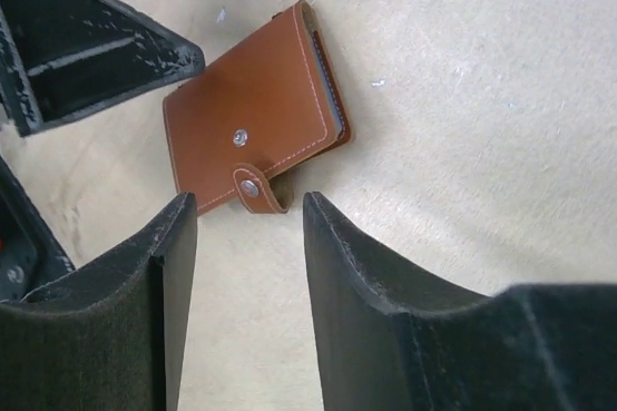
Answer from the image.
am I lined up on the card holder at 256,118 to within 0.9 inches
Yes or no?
No.

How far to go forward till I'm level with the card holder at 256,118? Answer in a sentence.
The forward distance from the fingertips along the gripper's axis to the card holder at 256,118 is 8 centimeters.

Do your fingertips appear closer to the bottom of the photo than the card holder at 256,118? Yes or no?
Yes.

